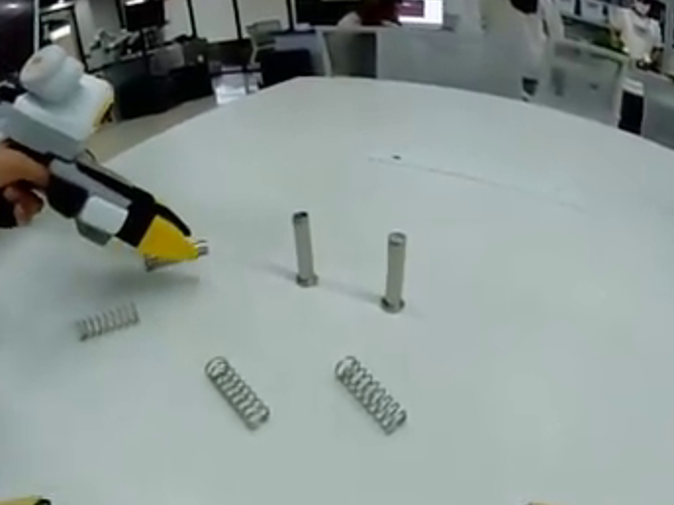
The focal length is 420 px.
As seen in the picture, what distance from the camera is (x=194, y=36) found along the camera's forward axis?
16.950 feet

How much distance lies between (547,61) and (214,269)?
1959 mm

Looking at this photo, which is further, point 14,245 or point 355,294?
point 14,245

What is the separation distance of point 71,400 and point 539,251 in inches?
16.15

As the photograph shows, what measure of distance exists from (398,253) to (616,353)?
18.4cm

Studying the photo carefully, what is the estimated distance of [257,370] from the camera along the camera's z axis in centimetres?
24.9

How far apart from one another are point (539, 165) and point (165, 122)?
4177mm

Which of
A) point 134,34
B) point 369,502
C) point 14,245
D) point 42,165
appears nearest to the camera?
point 369,502

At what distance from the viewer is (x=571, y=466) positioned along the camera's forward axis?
18.4 centimetres

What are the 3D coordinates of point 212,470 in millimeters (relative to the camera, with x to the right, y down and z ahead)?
(-64, 114, 188)

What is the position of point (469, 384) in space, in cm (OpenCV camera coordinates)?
(8.3, 7.7, 23.7)

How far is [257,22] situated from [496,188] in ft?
18.977

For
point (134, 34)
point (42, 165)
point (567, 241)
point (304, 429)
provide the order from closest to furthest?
point (304, 429) < point (42, 165) < point (567, 241) < point (134, 34)

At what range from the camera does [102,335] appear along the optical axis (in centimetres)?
27.9

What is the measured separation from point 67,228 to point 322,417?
421 mm

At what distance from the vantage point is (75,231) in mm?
433

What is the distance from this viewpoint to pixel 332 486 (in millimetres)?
183

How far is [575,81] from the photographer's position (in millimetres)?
1671

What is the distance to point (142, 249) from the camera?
0.972ft

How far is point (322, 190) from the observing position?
46.8cm

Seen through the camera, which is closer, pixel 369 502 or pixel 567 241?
pixel 369 502

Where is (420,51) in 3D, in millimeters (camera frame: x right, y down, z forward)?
(283, -656, 1219)
